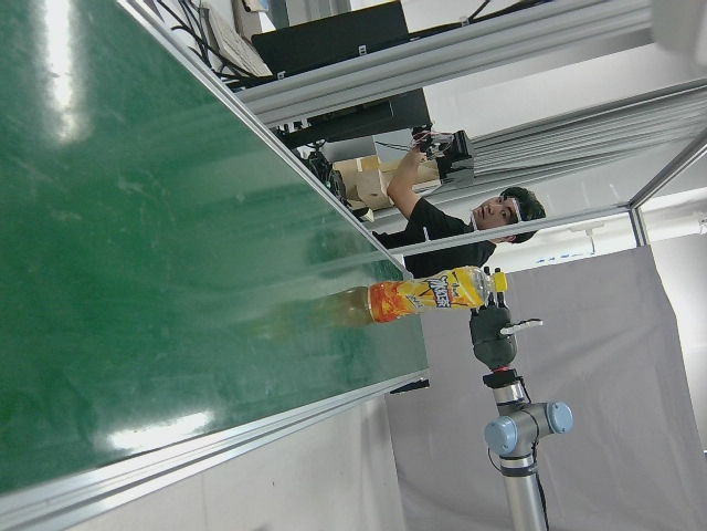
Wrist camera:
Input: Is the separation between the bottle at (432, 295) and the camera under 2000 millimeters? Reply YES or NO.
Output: YES.
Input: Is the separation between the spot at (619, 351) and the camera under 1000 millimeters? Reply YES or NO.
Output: NO.
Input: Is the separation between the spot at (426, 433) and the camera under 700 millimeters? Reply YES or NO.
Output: NO.
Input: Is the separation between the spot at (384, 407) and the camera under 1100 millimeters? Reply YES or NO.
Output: NO.
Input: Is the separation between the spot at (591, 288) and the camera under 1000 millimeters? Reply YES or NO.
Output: NO.
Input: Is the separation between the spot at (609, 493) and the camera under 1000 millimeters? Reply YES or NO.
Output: NO.
